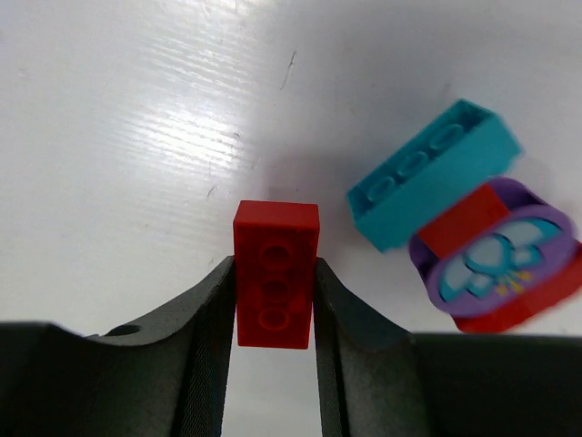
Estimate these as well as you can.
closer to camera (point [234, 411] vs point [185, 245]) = Point [185, 245].
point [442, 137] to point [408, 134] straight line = 22 mm.
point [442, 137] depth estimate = 135 mm.
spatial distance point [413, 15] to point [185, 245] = 146 mm.
